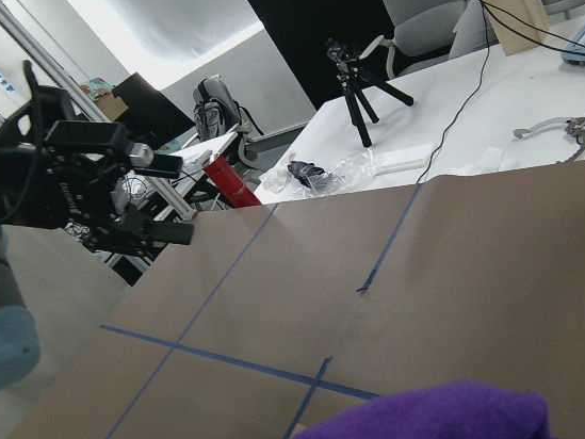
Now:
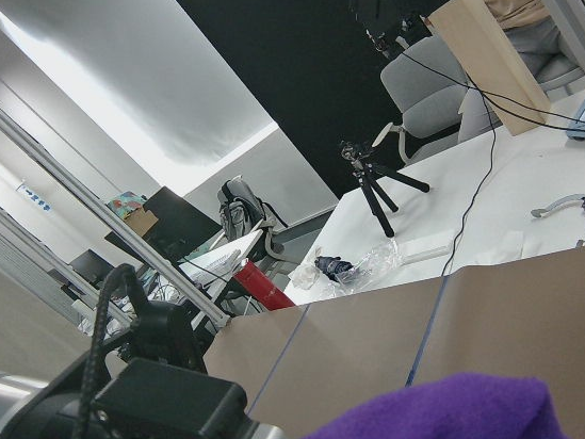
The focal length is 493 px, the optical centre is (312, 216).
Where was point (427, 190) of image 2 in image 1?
[411, 103]
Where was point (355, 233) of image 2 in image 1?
[331, 142]
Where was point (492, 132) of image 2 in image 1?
[486, 50]
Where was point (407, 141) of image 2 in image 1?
[396, 57]
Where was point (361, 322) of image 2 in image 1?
[329, 222]
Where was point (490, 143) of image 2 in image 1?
[482, 61]
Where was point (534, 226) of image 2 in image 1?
[514, 145]
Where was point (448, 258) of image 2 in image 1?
[423, 171]
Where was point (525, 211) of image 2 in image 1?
[508, 130]
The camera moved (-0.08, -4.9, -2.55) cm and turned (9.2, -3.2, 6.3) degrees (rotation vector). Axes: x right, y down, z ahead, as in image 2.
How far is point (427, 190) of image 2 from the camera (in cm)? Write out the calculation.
Match in image 1: (411, 103)
Lens distortion: small
Corrected for the turn = (411, 103) rotated by (-9.2, 3.2, -6.3) degrees = (429, 172)
Parallax in y = 172 - 190 = -18 px
Pixels from centre = 172 - 216 = -44 px
Depth = (focal length * move down - pixels from centre * move ahead) / parallax = (493 * (-4.9) - (-44) * (-2.55)) / (-18) = (-2415.7 - 112.2) / (-18) = -2527.9 / (-18) = 140.4 cm
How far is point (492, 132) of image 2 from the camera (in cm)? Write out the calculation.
Match in image 1: (486, 50)
Lens distortion: small
Corrected for the turn = (486, 50) rotated by (-9.2, 3.2, -6.3) degrees = (495, 113)
Parallax in y = 113 - 132 = -19 px
Pixels from centre = 113 - 216 = -103 px
Depth = (focal length * move down - pixels from centre * move ahead) / parallax = (493 * (-4.9) - (-103) * (-2.55)) / (-19) = (-2415.7 - 262.65) / (-19) = -2678.35 / (-19) = 141.0 cm
